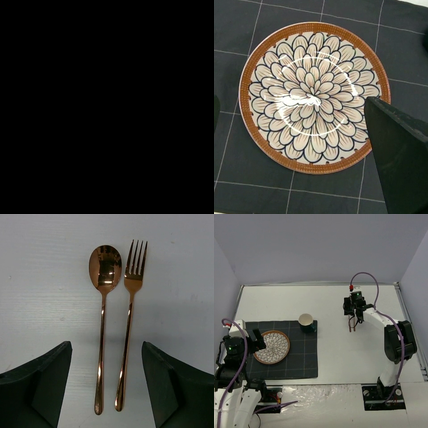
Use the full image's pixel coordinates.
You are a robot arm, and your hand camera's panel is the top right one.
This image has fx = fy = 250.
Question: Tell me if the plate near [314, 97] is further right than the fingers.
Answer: yes

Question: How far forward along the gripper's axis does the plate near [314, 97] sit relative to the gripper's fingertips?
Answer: approx. 4.5 in

